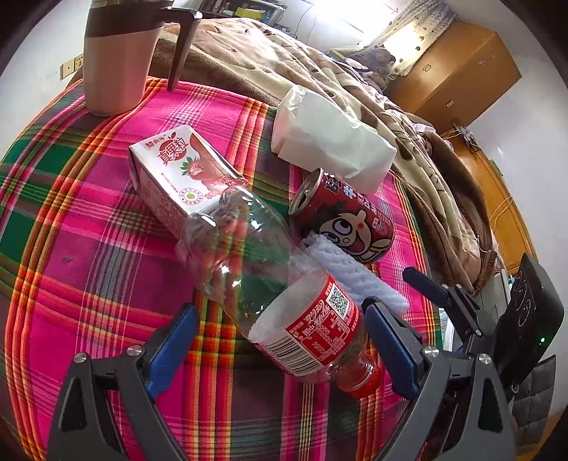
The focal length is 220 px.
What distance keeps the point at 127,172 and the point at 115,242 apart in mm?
59

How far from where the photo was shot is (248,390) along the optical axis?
0.375 ft

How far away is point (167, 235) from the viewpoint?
13.1 cm

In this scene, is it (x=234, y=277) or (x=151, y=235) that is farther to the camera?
(x=151, y=235)

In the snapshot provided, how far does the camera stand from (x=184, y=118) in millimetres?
177

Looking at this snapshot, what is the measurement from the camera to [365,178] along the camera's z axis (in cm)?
21.9

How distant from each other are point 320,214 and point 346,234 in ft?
0.089

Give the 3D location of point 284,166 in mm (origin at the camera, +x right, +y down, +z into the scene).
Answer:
(3, -80, 213)

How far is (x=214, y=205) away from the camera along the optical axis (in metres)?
0.117

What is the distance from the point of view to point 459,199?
33.12 inches

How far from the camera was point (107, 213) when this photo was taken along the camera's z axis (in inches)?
4.49

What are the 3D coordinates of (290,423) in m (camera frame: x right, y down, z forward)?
(0.006, 0.124, 0.114)

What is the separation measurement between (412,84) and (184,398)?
2.529m

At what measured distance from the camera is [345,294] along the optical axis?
11.2 cm

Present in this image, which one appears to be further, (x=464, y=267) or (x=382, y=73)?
(x=382, y=73)

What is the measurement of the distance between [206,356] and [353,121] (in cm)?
25.8

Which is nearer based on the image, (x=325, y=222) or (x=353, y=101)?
(x=325, y=222)
